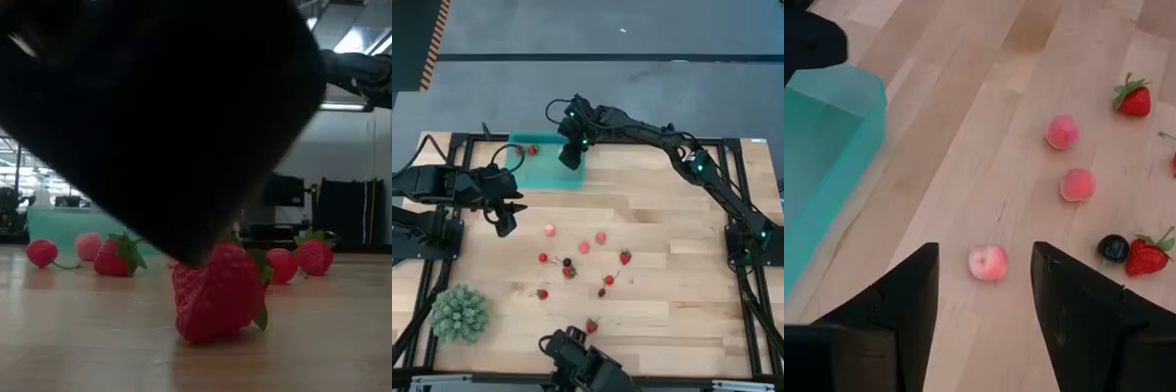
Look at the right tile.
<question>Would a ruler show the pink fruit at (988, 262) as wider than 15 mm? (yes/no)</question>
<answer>yes</answer>
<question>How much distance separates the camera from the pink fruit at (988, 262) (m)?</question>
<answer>0.29 m</answer>
